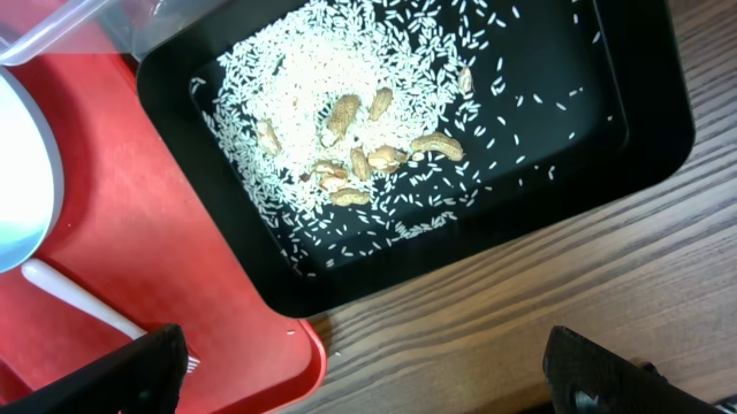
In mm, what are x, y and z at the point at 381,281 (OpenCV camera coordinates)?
(11, 51, 252)

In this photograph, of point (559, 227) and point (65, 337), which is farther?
point (65, 337)

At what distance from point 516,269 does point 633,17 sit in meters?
0.168

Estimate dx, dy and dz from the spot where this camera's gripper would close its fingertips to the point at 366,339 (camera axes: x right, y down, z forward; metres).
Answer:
(0.002, 0.073, 0.205)

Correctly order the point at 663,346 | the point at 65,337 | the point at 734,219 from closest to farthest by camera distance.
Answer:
the point at 734,219, the point at 663,346, the point at 65,337

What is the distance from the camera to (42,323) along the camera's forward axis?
320 millimetres

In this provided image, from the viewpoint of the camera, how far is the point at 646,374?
6.7cm

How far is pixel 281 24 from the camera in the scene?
22.7 centimetres

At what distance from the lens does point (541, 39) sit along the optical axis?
220 millimetres

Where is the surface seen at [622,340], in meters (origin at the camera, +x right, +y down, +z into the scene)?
(0.198, 0.104, 0.284)

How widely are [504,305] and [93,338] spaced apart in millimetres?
345

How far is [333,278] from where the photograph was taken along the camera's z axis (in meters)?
0.276

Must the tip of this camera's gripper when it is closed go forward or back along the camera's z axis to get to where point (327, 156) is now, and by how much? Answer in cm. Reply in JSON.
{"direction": "forward", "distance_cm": 15.5}

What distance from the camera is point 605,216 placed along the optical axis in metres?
0.254

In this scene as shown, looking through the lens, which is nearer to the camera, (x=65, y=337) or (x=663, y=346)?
(x=663, y=346)

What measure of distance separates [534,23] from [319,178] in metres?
0.162

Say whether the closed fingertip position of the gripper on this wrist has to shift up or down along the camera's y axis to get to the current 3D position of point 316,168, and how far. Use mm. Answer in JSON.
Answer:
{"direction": "up", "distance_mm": 60}

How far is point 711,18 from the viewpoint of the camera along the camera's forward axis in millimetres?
212

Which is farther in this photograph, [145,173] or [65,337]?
[65,337]

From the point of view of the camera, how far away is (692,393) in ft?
0.966

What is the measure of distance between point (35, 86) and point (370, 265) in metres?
0.261

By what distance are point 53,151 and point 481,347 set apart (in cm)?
34.0

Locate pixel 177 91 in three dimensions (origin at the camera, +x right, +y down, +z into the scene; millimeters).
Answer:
(-118, -73, 235)

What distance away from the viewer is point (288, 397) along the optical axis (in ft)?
1.022

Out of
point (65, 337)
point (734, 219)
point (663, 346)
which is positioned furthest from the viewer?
point (65, 337)

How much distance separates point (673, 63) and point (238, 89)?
246 mm

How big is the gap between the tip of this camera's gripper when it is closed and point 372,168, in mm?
167
